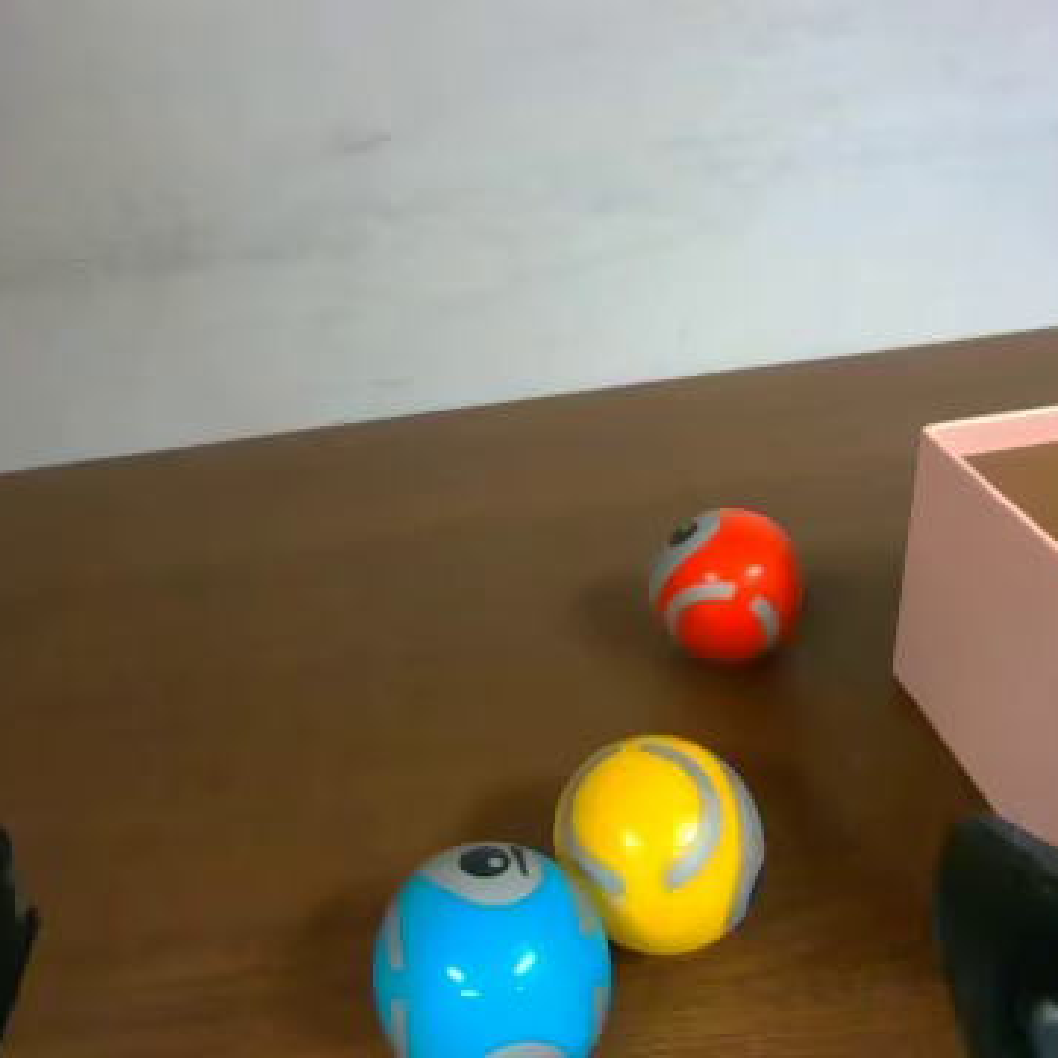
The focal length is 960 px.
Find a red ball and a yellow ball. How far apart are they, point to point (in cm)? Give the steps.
Red ball: pixel (724, 589), depth ~ 34.9 cm
Yellow ball: pixel (656, 812), depth ~ 25.0 cm
Gap in the image plane ~ 6.7 cm
Depth gap = 34.9 - 25.0 = 9.9 cm
Straight-line distance = sqrt(gap in the image plane**2 + depth gap**2) = sqrt(6.7**2 + 9.9**2) = 12.0 cm
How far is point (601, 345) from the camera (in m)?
0.61
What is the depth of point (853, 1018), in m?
0.25
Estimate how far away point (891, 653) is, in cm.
36.9
